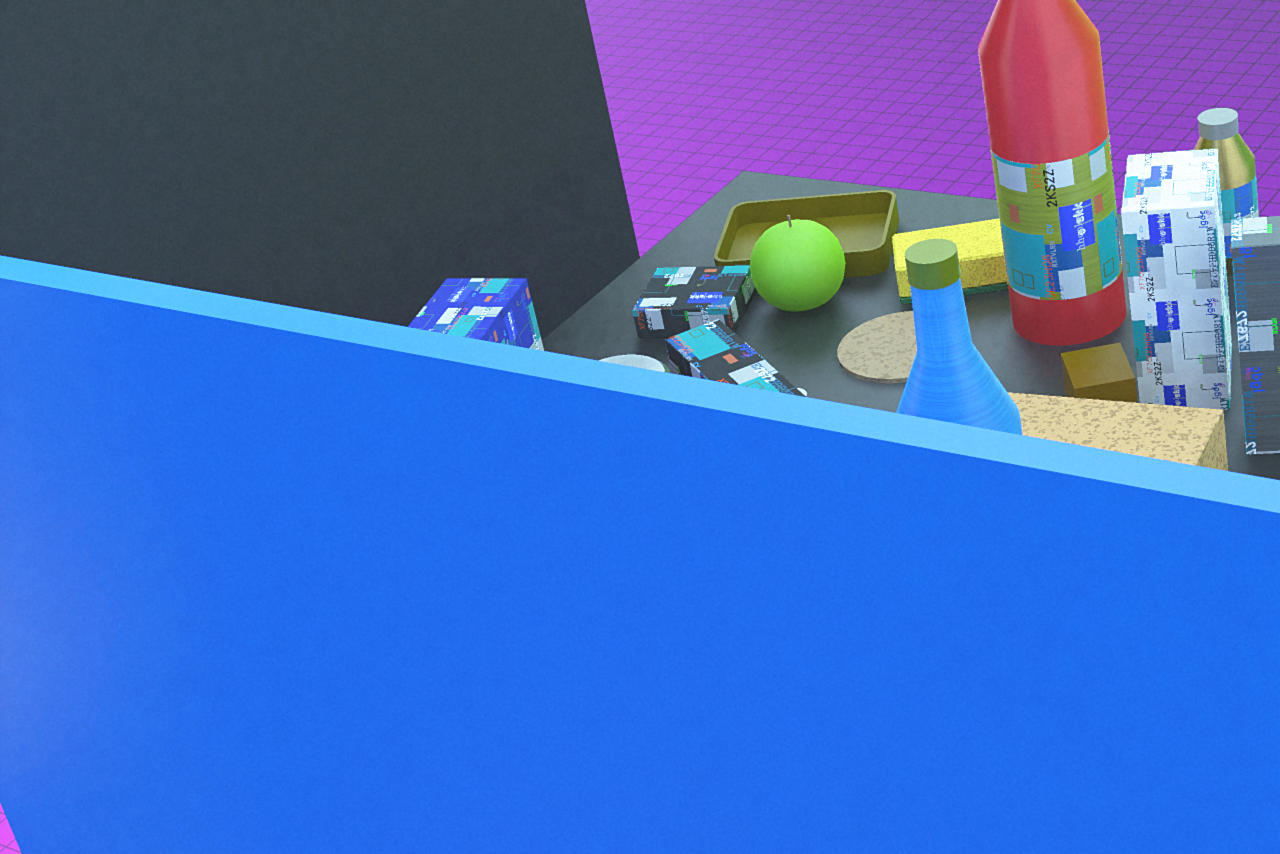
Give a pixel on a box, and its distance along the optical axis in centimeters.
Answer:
[693,299], 195.3 centimeters

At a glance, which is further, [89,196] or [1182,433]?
[89,196]

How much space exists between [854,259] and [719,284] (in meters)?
0.12

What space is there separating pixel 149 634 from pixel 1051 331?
2.531 ft

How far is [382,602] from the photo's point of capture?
122.9 centimetres

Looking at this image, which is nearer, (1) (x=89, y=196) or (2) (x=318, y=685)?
(2) (x=318, y=685)

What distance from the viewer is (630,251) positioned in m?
2.35

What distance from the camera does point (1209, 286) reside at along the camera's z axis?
166.0cm

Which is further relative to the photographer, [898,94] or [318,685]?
[898,94]

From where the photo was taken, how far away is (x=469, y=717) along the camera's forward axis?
123.9 cm

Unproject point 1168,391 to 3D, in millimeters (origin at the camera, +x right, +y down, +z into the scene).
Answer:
(379, -25, 1712)

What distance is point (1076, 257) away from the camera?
1.79 metres

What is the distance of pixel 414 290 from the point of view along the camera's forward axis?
6.872ft

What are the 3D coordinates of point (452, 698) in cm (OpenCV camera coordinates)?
(-9.7, 14.1, 123.9)

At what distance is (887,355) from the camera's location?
6.107 ft

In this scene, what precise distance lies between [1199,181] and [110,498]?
2.587 ft

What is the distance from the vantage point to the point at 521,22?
7.075ft

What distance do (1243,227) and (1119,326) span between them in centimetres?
25.3
